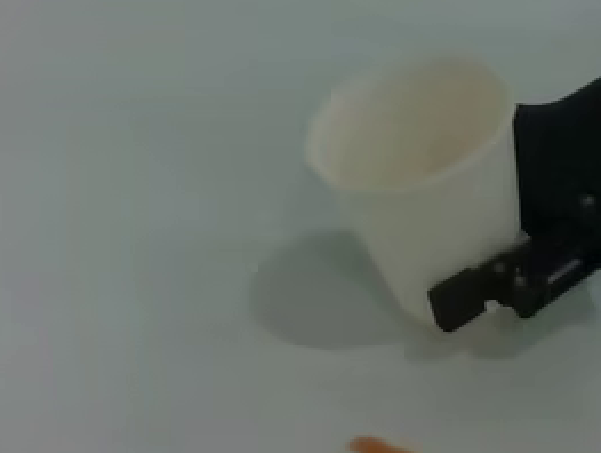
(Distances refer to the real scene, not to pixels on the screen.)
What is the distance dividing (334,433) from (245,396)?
3.7 centimetres

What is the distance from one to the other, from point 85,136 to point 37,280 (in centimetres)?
10.3

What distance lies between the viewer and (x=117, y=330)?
53.3 centimetres

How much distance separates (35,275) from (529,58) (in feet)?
0.917

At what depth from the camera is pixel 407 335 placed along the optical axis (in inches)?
20.94

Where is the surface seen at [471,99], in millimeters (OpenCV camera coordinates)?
(62, -46, 505)

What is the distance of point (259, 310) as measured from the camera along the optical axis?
1.780 feet

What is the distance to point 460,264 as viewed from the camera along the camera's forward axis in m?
0.499

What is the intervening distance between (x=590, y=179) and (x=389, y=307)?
9.5 centimetres

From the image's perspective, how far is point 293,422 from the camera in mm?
495

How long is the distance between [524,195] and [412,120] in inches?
1.95

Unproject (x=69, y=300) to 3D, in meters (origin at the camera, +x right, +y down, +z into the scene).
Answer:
(-0.090, 0.029, 0.546)

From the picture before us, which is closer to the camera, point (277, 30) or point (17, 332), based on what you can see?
point (17, 332)

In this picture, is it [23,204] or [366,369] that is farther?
[23,204]

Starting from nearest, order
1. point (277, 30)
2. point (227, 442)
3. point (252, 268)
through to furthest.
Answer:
1. point (227, 442)
2. point (252, 268)
3. point (277, 30)

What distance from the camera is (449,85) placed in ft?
1.667

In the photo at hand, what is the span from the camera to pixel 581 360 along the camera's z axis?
0.522m

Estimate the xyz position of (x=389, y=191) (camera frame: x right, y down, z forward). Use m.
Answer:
(0.031, -0.012, 0.479)

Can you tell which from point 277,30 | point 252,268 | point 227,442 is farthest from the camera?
point 277,30

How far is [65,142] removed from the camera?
2.076ft

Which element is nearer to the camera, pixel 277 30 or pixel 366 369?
pixel 366 369

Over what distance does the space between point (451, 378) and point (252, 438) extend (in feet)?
0.258

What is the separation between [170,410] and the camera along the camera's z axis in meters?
0.499
